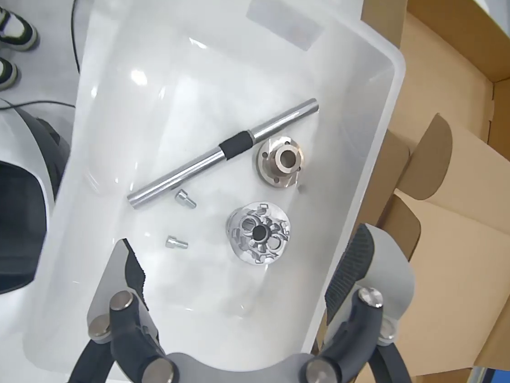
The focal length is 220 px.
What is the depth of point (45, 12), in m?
0.654
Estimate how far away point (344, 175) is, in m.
0.190
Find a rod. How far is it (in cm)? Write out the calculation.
Position in the image: (243, 140)
Edges: (130, 203), (316, 100)
Span in the image = √((316 − 130)² + (203 − 100)²) = 213 px
Real span ≈ 23.0 cm
Distance from the camera = focal length × real span / span in the image = 220 × 23.0 / 213 = 23.8 cm
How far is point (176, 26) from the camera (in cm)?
20.1
